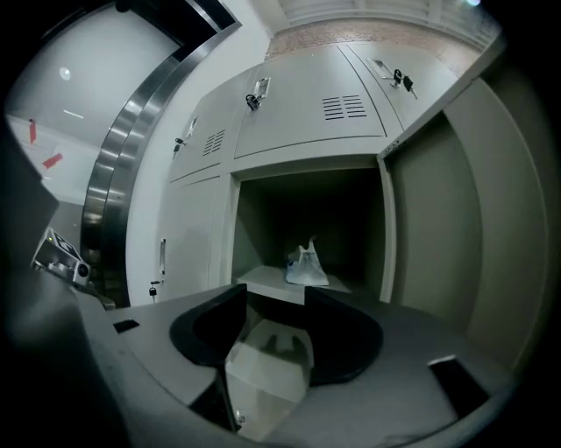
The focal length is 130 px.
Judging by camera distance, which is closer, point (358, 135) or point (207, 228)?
point (358, 135)

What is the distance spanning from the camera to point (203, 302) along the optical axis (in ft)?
0.195

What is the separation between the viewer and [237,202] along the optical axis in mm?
252

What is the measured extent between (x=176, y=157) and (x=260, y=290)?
51.0cm

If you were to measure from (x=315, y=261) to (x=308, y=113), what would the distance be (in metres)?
0.284

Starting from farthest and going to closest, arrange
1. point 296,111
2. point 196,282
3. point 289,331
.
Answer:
point 289,331
point 196,282
point 296,111

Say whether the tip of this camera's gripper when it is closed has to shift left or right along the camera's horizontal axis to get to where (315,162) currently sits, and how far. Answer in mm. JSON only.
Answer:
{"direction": "right", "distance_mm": 60}

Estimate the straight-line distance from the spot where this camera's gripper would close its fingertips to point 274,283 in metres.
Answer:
0.173

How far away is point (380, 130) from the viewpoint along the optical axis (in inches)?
5.54

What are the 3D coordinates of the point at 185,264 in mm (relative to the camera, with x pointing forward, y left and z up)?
(264, 219, -97)

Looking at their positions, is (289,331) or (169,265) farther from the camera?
(289,331)

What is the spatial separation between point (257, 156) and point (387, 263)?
25.2cm

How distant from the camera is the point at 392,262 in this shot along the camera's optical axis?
122 millimetres

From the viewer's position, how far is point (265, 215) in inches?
16.83

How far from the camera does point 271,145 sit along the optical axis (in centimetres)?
20.9

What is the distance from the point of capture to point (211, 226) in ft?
0.787

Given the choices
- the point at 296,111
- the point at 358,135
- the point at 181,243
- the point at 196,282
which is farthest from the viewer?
the point at 181,243

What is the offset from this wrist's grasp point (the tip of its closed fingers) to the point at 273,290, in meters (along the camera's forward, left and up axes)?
(0.123, 0.003, -0.071)

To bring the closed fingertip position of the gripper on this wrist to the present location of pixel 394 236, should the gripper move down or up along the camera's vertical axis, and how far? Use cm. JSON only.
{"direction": "up", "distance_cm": 3.7}

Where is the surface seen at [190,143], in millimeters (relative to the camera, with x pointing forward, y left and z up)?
(342, 286, 260)

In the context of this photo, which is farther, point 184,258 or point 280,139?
point 184,258

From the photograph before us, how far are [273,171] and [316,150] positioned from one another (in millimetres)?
78

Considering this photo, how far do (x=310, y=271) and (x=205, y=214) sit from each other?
24.8 centimetres

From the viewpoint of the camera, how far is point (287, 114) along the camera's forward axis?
0.676ft

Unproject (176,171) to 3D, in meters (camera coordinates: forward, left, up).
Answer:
(0.348, 0.331, 0.166)

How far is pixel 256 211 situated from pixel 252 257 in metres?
0.134

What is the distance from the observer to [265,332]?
0.349m
